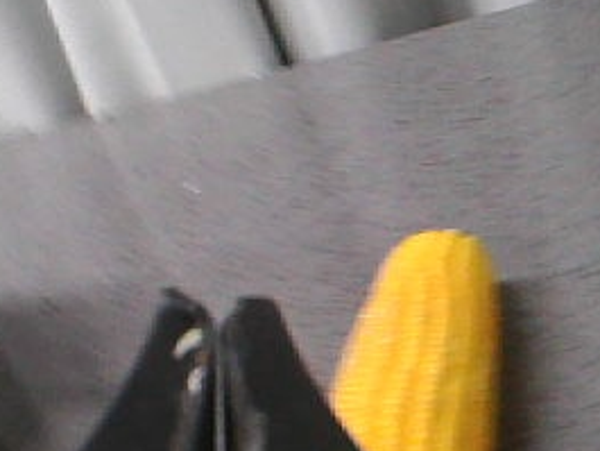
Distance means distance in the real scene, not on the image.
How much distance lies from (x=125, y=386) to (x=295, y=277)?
425mm

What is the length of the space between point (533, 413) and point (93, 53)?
1.551ft

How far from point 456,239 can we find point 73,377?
0.622ft

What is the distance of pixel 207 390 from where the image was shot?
0.307 ft

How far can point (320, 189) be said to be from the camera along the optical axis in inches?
22.82

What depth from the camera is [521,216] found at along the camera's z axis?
49.6 cm

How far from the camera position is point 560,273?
45.2 centimetres

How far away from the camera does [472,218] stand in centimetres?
50.8

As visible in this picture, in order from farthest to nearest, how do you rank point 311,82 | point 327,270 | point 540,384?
point 311,82
point 327,270
point 540,384

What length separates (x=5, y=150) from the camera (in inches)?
31.07

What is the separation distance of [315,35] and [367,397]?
0.433m

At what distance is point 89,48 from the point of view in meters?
0.765

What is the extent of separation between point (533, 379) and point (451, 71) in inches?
10.98

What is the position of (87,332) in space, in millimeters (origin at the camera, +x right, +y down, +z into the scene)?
(-102, 51, 536)

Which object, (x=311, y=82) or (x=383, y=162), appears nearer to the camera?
(x=383, y=162)

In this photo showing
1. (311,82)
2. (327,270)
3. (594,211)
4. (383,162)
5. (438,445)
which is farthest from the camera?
(311,82)

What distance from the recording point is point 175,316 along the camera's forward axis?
10.4 cm

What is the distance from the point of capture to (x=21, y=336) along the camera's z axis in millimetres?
553

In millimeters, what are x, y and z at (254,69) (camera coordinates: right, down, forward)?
(-31, -107, 755)

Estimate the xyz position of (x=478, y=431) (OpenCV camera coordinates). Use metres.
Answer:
(0.052, 0.060, 0.348)

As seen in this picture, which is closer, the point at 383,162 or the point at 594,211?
the point at 594,211

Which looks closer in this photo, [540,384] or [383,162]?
[540,384]

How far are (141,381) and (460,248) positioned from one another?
335mm
